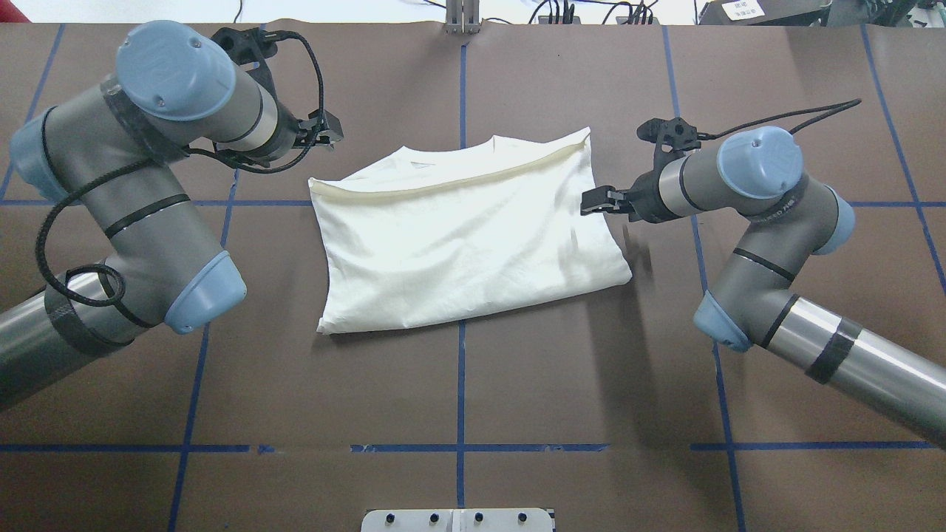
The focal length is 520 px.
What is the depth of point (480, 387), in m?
0.787
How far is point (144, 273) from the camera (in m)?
0.442
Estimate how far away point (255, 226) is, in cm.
87.7
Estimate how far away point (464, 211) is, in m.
0.876
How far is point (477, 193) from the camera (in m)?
0.897
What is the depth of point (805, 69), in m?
1.015
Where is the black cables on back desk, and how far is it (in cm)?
(556, 9), 113.8 cm
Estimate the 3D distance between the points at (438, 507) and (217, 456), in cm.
33.0
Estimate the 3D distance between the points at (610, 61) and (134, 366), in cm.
99.1
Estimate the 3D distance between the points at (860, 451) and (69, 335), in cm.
99.1
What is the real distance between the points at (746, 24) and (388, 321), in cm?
93.0
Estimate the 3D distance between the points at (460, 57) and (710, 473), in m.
0.843
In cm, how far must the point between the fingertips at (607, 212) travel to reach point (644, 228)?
8.7
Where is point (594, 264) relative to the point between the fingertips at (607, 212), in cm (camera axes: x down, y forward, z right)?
8.6, -1.8, -2.5
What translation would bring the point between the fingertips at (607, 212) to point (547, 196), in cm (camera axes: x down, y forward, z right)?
-3.1, 3.0, -9.4
